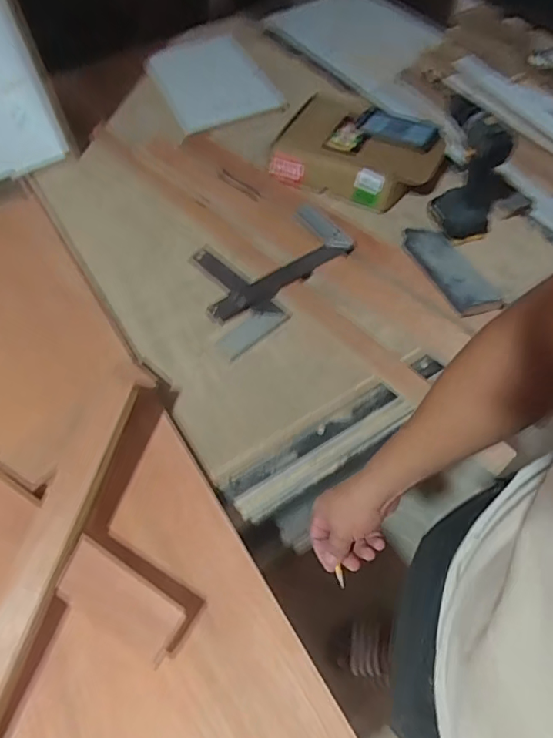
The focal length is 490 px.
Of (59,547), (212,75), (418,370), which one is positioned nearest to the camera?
(59,547)

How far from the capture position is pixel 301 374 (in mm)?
827

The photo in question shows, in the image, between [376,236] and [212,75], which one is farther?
[212,75]

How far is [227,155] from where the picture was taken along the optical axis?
108.3cm

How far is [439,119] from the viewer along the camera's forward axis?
4.412ft

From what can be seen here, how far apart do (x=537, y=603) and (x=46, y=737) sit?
576mm

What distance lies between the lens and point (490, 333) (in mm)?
417

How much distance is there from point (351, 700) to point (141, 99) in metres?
1.476

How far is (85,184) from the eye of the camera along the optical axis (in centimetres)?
110.6

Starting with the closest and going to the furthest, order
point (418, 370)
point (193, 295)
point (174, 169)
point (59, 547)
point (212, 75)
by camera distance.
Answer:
point (59, 547)
point (418, 370)
point (193, 295)
point (174, 169)
point (212, 75)

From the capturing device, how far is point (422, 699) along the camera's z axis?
0.533 metres

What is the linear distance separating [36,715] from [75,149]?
3.584ft

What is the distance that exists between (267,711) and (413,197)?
0.912 meters

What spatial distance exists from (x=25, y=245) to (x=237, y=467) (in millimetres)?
641

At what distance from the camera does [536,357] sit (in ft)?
1.271

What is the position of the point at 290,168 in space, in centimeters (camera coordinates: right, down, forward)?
(3.1, -43.0, 104.5)

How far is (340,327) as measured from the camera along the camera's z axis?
0.866 meters

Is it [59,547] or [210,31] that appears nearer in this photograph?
[59,547]

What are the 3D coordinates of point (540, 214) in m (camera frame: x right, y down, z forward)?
(0.568, -0.332, 1.050)

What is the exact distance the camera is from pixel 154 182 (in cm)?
104.9

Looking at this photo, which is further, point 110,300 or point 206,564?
point 110,300

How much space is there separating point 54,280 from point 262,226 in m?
0.420

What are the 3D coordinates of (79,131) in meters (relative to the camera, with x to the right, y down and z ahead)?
(-0.443, -0.535, 1.098)
